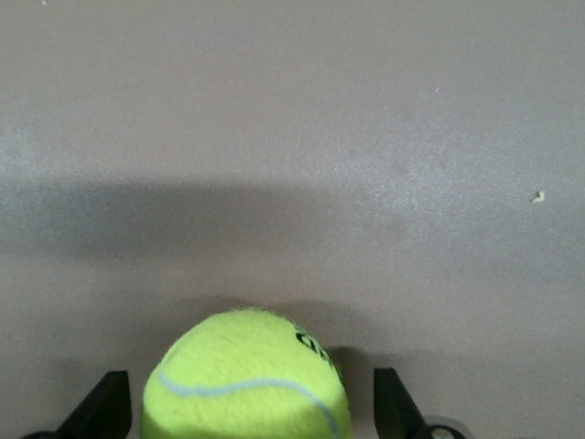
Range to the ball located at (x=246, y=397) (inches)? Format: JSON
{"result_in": 4}

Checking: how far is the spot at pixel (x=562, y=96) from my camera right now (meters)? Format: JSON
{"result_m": 0.16}

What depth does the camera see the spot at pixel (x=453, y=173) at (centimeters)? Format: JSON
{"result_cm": 16}

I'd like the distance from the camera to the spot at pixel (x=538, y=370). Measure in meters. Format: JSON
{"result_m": 0.16}

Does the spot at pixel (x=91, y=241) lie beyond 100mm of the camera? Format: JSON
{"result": true}

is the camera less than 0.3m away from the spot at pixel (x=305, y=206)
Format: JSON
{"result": true}

